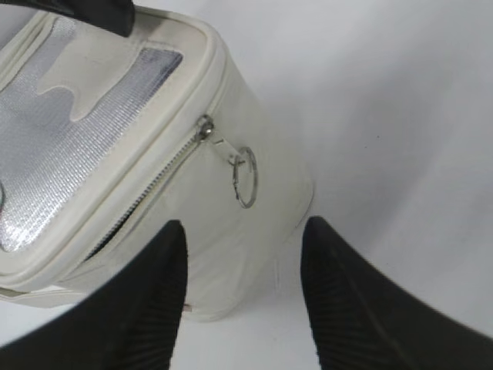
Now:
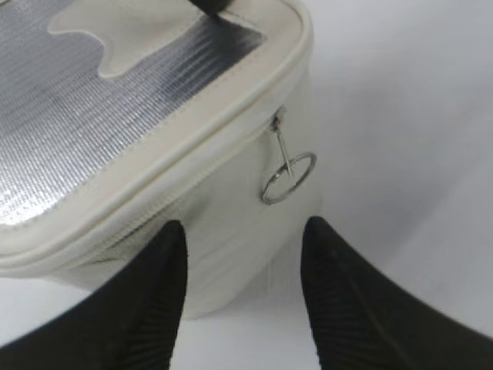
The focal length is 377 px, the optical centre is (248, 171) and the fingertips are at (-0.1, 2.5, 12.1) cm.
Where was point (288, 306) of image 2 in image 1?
[297, 302]
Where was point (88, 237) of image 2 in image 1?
[69, 247]
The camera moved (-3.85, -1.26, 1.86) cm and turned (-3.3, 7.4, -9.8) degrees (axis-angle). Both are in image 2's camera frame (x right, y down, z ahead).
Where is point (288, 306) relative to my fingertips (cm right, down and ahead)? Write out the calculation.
In image 1: (297, 302)
Lens distortion: small
With the camera's turn undone = (297, 302) rotated by (3.3, -7.4, 9.8) degrees = (227, 280)
Shift in x = 227 − 288 = -61 px
Pixels from centre = 227 − 248 = -21 px
Depth = (focal length × move right − pixels from centre × move ahead) / shift = (377 × (-3.85) − (-21) × 1.86) / (-61) = (-1451.45 − (-39.06)) / (-61) = -1412.39 / (-61) = 23.2 cm
Right of the camera = (x − centre x) × depth / focal length = (288 − 248) × 23.2 / 377 = 2.5 cm
Down from the camera = (y − centre y) × depth / focal length = (306 − 171) × 23.2 / 377 = 8.3 cm
From the fingertips = (right, down, depth) − fingertips = (2.5, 8.3, 23.2) − (-0.1, 2.5, 12.1) = (2.6, 5.8, 11.1) cm
Would closing now pinch that exact spot? no
